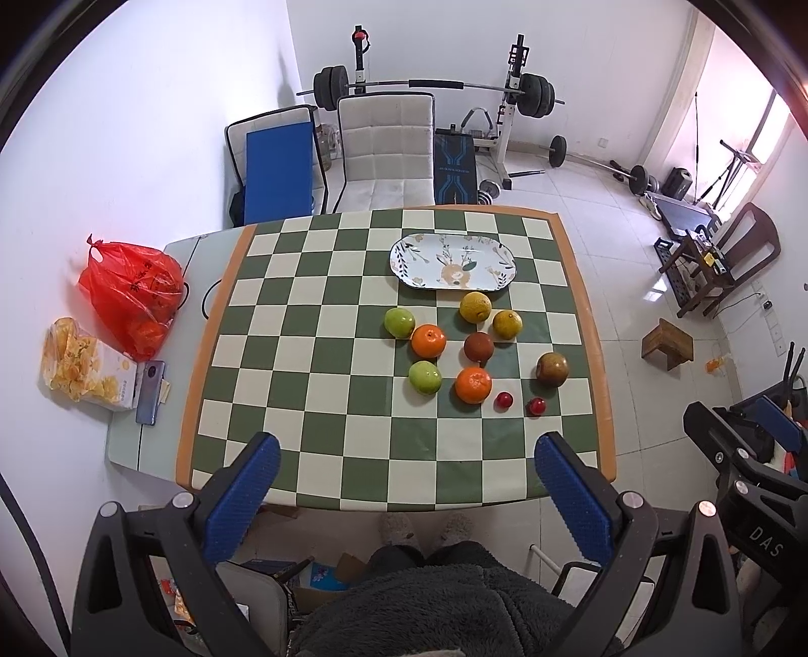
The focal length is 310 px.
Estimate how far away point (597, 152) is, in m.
2.021
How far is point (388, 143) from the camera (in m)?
1.120
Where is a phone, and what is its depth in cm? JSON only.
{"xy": [150, 393], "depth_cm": 53.3}
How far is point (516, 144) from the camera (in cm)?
211.5
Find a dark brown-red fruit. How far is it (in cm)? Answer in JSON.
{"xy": [478, 346], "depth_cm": 53.6}
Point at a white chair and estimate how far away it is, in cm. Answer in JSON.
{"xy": [387, 149], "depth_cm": 114.7}
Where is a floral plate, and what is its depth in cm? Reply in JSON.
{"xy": [453, 262], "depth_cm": 66.5}
